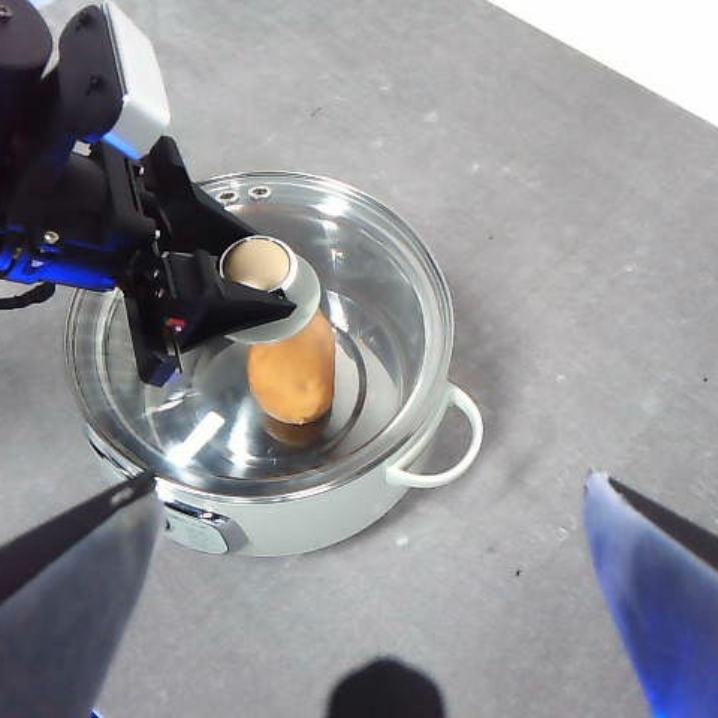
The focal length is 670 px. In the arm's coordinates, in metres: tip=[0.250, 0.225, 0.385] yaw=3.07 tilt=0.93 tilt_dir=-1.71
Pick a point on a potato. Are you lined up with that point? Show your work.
Potato: pixel (292, 376)
Going straight down, the gripper lands at: (319, 693)
Offset right in the image: about -0.030 m
Offset up in the image: about 0.177 m
Image right, in the arm's axes = (cos(yaw), sin(yaw)) = (cos(3.07), sin(3.07)) = (-0.997, 0.072)
Image up, in the arm's axes = (-sin(yaw), cos(yaw)) = (-0.072, -0.997)
Move = offset right * image right + offset up * image up = -0.030 * (-0.997, 0.072) + 0.177 * (-0.072, -0.997) = (0.017, -0.179) m
Goal = tip + move = (0.250, 0.225) + (0.017, -0.179) = (0.267, 0.046) m
Length of the move = sqrt(0.017^2 + (-0.179)^2) = 0.180 m
Lined up (within 0.02 m)? 0.180 >= 0.02, so no
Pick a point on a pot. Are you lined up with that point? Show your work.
Pot: pixel (335, 510)
Going straight down, the gripper lands at: (319, 693)
Offset right in the image: about 0.003 m
Offset up in the image: about 0.088 m
Image right, in the arm's axes = (cos(yaw), sin(yaw)) = (cos(3.07), sin(3.07)) = (-0.997, 0.072)
Image up, in the arm's axes = (-sin(yaw), cos(yaw)) = (-0.072, -0.997)
Move = offset right * image right + offset up * image up = 0.003 * (-0.997, 0.072) + 0.088 * (-0.072, -0.997) = (-0.009, -0.088) m
Goal = tip + move = (0.250, 0.225) + (-0.009, -0.088) = (0.241, 0.137) m
Length of the move = sqrt((-0.009)^2 + (-0.088)^2) = 0.088 m
Lined up (within 0.02 m)? 0.088 >= 0.02, so no
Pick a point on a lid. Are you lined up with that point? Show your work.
Lid: pixel (379, 286)
Going straight down, the gripper lands at: (319, 693)
Offset right in the image: about 0.028 m
Offset up in the image: about 0.256 m
Image right, in the arm's axes = (cos(yaw), sin(yaw)) = (cos(3.07), sin(3.07)) = (-0.997, 0.072)
Image up, in the arm's axes = (-sin(yaw), cos(yaw)) = (-0.072, -0.997)
Move = offset right * image right + offset up * image up = 0.028 * (-0.997, 0.072) + 0.256 * (-0.072, -0.997) = (-0.046, -0.253) m
Goal = tip + move = (0.250, 0.225) + (-0.046, -0.253) = (0.204, -0.028) m
Length of the move = sqrt((-0.046)^2 + (-0.253)^2) = 0.257 m
Lined up (within 0.02 m)? 0.257 >= 0.02, so no
